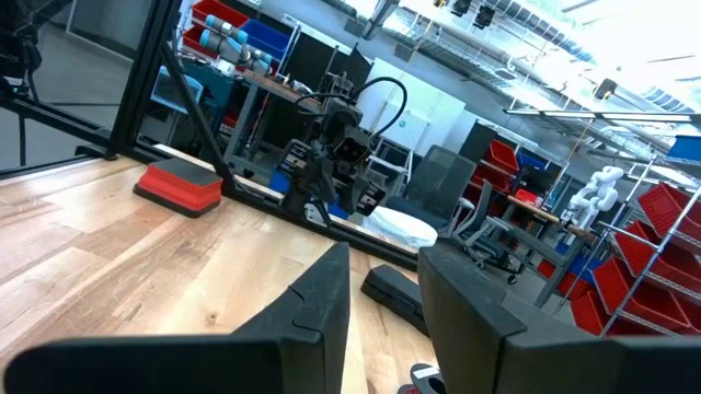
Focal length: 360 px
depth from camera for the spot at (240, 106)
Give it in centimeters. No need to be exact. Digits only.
282

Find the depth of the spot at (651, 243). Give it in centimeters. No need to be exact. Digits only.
248

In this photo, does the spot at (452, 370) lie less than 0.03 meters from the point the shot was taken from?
no

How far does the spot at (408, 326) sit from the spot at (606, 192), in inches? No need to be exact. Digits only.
127

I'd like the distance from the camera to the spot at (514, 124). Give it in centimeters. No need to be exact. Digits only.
498

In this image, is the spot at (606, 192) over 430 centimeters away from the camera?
no

